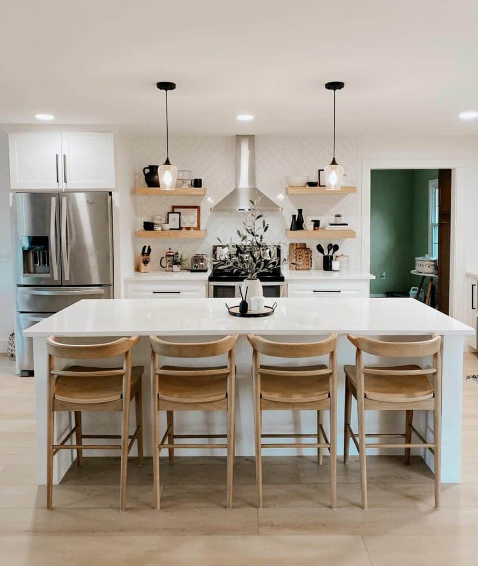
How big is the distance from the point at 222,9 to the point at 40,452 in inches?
98.1

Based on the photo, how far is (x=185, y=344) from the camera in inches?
111

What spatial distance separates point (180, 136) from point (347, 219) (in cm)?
205

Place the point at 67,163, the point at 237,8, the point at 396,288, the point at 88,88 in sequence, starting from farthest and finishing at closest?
the point at 396,288
the point at 67,163
the point at 88,88
the point at 237,8

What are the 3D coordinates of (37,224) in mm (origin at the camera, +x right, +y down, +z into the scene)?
(-1925, -557, 5277)

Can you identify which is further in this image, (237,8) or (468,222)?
(468,222)

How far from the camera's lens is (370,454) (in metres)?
3.49

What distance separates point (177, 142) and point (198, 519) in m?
4.32

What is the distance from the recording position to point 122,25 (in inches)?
103

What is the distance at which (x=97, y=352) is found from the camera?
2.81 meters

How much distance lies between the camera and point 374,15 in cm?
249

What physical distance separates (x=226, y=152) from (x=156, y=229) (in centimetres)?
114

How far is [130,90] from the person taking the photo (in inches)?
153

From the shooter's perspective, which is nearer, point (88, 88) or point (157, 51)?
point (157, 51)

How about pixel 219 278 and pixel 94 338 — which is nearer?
pixel 94 338

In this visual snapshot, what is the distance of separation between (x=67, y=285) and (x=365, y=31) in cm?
369

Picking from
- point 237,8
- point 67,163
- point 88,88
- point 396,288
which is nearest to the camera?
point 237,8

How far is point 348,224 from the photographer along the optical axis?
20.2ft

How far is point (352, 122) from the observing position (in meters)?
5.18

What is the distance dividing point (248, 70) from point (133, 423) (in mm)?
2287

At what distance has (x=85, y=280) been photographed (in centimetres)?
534

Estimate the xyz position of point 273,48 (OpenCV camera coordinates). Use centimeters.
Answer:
(18, -125, 296)

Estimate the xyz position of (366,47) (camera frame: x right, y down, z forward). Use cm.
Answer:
(67, -125, 293)
